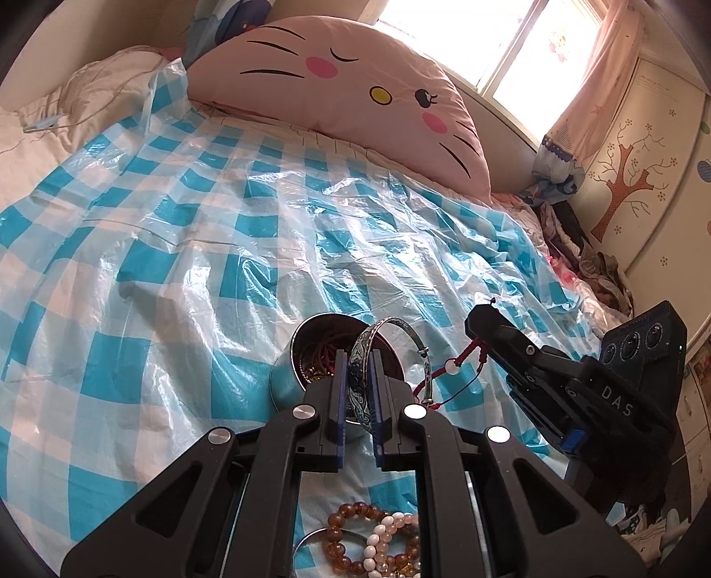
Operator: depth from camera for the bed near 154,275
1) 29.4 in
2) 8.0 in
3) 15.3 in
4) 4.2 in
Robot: 2
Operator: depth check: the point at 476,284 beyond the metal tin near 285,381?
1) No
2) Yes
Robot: 2
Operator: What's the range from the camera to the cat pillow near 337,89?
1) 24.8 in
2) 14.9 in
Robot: 1
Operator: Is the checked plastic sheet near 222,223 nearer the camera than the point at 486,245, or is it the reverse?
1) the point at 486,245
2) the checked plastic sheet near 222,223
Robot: 2
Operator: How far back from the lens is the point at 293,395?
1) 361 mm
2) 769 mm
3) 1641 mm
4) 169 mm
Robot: 4
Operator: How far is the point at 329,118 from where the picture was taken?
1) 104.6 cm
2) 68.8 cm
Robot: 2
